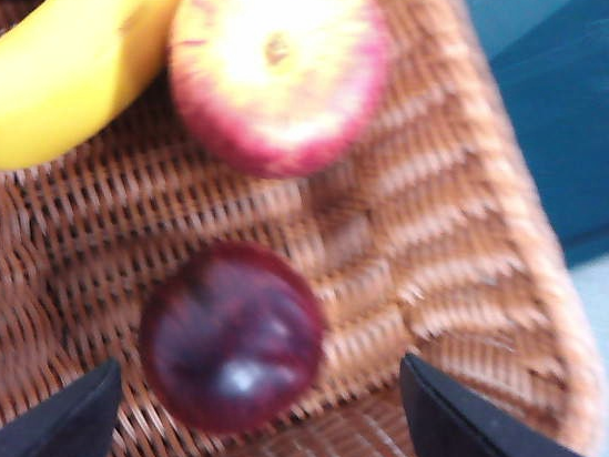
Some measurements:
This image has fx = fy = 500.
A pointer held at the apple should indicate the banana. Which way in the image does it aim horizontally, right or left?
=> left
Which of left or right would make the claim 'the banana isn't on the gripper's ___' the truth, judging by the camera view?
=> right
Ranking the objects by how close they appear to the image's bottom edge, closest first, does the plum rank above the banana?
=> yes
